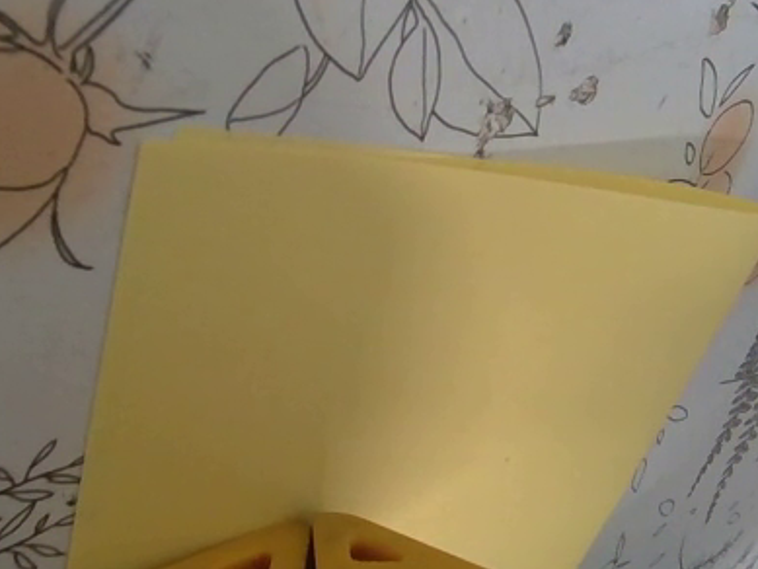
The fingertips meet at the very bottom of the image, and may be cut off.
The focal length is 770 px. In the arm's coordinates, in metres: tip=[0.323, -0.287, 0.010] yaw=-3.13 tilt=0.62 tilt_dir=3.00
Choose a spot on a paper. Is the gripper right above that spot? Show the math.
Paper: pixel (439, 347)
Going straight down, the gripper lands at: (304, 549)
Offset right in the picture ≈ 0.017 m
Offset up in the picture ≈ 0.025 m
Picture right, in the arm's axes = (cos(yaw), sin(yaw)) = (cos(-3.13), sin(-3.13)) = (-1.000, -0.012)
Picture up, in the arm's axes = (-sin(yaw), cos(yaw)) = (0.012, -1.000)
Move = offset right * picture right + offset up * picture up = 0.017 * (-1.000, -0.012) + 0.025 * (0.012, -1.000) = (-0.017, -0.025) m
New position = tip + move = (0.323, -0.287) + (-0.017, -0.025) = (0.306, -0.312) m
Distance to move = sqrt((-0.017)^2 + (-0.025)^2) = 0.030 m
Lined up (within 0.02 m)? 0.030 >= 0.02, so no
